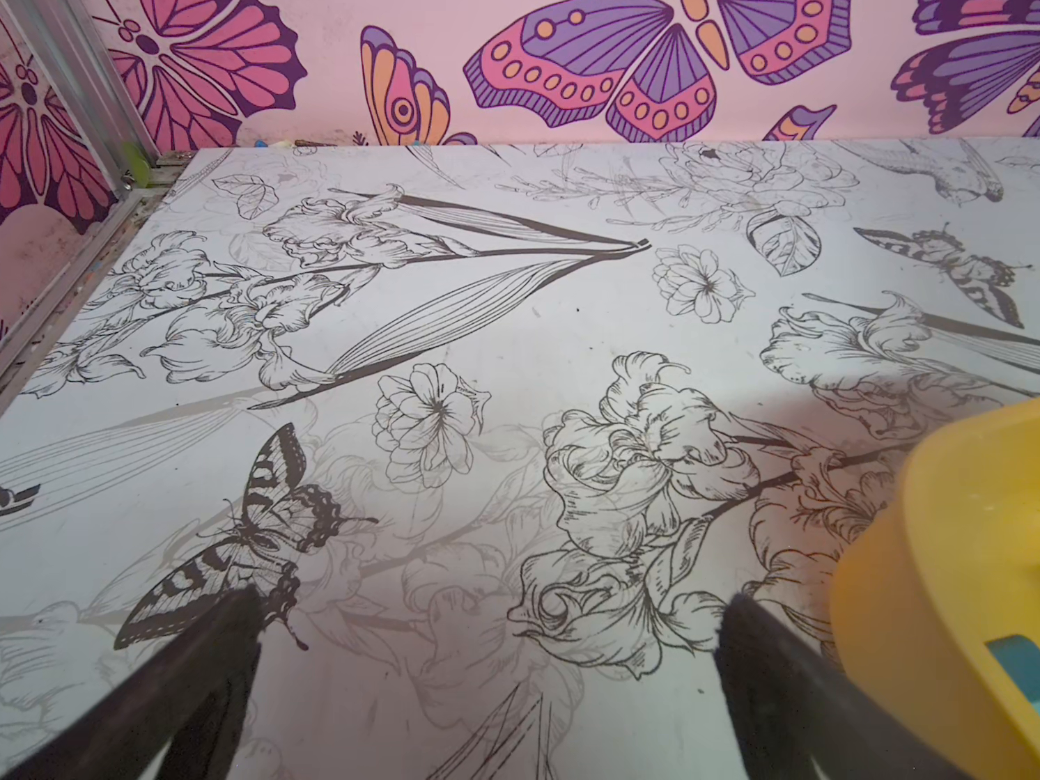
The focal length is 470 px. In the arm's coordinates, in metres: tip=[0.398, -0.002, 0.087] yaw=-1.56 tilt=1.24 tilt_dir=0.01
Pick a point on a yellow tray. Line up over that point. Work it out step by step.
Yellow tray: pixel (1025, 537)
Where the gripper would land: (501, 704)
Offset right in the picture ≈ 0.203 m
Offset up in the picture ≈ 0.048 m
Picture right, in the arm's axes = (cos(yaw), sin(yaw)) = (cos(-1.56), sin(-1.56)) = (0.011, -1.000)
Picture up, in the arm's axes = (-sin(yaw), cos(yaw)) = (1.000, 0.011)
Move = offset right × picture right + offset up × picture up = 0.203 × (0.011, -1.000) + 0.048 × (1.000, 0.011) = (0.050, -0.202) m
Goal = tip + move = (0.398, -0.002) + (0.050, -0.202) = (0.448, -0.204) m
Length of the move = √(0.050² + (-0.202)²) = 0.208 m
Lined up already (within 0.02 m)? 0.208 ≥ 0.02, so no
